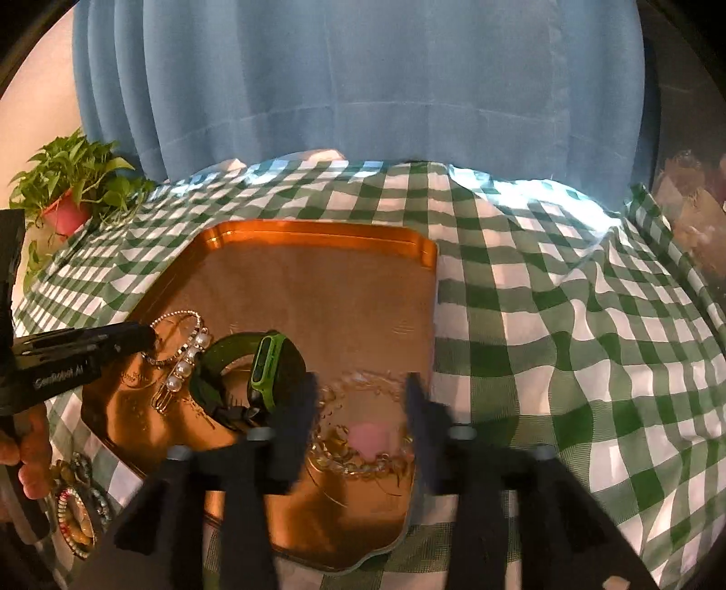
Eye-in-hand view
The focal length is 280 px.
Query: the depth at the spot at pixel (585, 387) (meters)? Number only.
Result: 0.130
Query: What distance is the blue curtain at (363, 91) from the camera at (meters)? Number only.
Result: 0.289
Query: From where the camera sits, does the copper tray at (318, 232) lie nearer than the pearl hair clip at (186, 363)? Answer yes or no.
Result: no
Query: What distance separates the spot at pixel (558, 323) from the camera (meters)? Number only.
Result: 0.161
